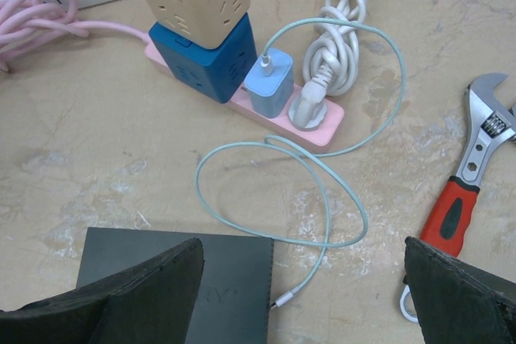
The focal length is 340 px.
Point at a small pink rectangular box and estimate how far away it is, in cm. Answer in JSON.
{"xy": [314, 139], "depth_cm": 30.0}
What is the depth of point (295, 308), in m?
0.293
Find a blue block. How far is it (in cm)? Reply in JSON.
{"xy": [268, 88], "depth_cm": 26.5}
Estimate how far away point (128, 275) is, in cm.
9.7
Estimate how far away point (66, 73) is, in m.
0.346
